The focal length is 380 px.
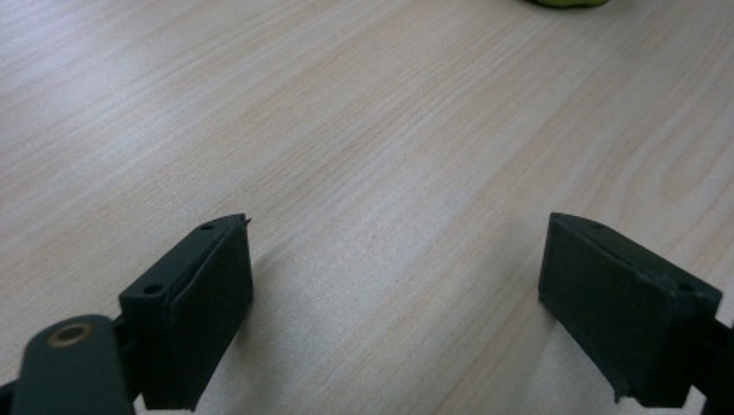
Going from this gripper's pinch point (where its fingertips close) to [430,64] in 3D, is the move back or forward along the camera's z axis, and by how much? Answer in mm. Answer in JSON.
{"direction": "forward", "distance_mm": 35}

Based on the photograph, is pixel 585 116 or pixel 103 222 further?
pixel 585 116

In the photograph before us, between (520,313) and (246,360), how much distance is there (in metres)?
0.074

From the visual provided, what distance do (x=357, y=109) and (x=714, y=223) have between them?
0.397ft

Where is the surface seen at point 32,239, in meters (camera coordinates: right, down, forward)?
(-0.100, 0.009, 0.111)

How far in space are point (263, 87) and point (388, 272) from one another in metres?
0.085

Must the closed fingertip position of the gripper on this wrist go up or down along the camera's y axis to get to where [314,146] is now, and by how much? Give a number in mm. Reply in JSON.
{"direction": "up", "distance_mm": 29}

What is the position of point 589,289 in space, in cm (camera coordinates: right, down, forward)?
(4.5, 1.7, 7.5)

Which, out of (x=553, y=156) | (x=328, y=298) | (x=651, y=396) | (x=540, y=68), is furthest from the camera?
(x=540, y=68)

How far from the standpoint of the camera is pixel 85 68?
0.146 metres

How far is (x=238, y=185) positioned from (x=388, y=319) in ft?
0.208

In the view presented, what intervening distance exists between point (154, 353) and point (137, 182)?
7.9 cm

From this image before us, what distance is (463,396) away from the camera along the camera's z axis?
0.093 meters

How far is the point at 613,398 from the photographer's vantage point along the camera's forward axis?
9.3cm

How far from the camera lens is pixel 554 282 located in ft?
0.282

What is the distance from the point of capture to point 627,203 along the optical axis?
0.393ft

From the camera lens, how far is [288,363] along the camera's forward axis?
3.79 inches

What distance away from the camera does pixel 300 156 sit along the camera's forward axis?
0.416ft

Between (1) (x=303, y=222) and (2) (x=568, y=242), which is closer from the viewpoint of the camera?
(2) (x=568, y=242)

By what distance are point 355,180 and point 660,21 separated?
0.156 meters

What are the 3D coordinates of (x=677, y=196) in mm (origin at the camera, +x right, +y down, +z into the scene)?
(101, -4, 121)

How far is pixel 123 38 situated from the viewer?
0.507 ft

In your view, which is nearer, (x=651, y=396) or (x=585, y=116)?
(x=651, y=396)

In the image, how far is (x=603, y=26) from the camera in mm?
161

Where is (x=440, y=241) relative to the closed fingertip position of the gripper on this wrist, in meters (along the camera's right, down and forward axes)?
(0.012, 0.003, -0.001)

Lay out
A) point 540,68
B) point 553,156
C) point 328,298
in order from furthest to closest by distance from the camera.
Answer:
point 540,68, point 553,156, point 328,298

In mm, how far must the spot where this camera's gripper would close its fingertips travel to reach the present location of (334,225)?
20
